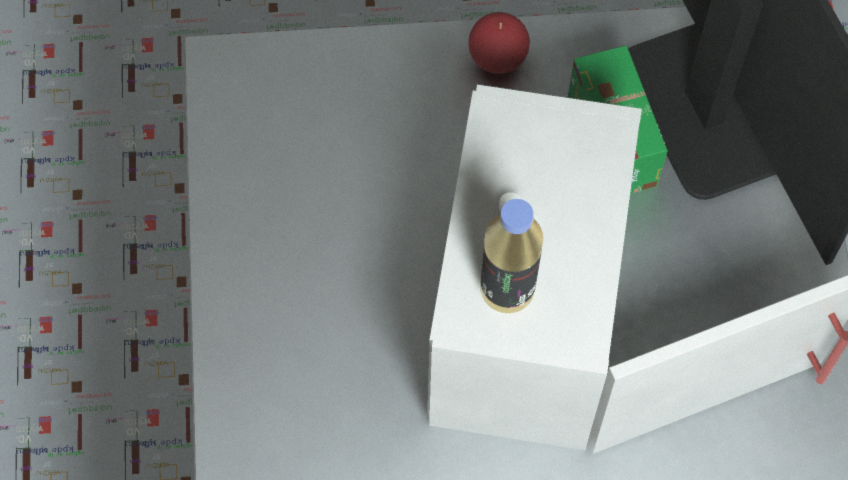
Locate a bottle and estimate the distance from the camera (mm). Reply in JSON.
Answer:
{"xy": [511, 258], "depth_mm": 1725}

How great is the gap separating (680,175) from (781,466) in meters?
0.366

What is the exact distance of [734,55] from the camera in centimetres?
204.1

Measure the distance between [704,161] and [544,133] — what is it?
325mm

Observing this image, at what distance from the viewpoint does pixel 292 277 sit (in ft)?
6.964

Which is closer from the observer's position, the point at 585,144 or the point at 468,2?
the point at 585,144

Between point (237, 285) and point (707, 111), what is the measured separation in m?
0.586

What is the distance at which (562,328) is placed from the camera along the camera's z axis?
72.32 inches

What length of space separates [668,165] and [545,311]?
41.4cm

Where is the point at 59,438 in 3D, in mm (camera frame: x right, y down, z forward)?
(-558, 304, 2818)

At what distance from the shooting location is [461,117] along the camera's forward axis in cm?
221.0

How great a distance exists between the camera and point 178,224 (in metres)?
2.967

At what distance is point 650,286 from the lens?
2.122m

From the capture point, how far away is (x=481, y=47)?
7.170ft

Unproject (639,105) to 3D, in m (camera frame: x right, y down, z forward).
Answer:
(0.247, -0.154, 2.111)

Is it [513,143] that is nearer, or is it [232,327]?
[513,143]

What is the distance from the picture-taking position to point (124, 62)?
3089 mm

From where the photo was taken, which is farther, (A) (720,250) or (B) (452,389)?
(A) (720,250)
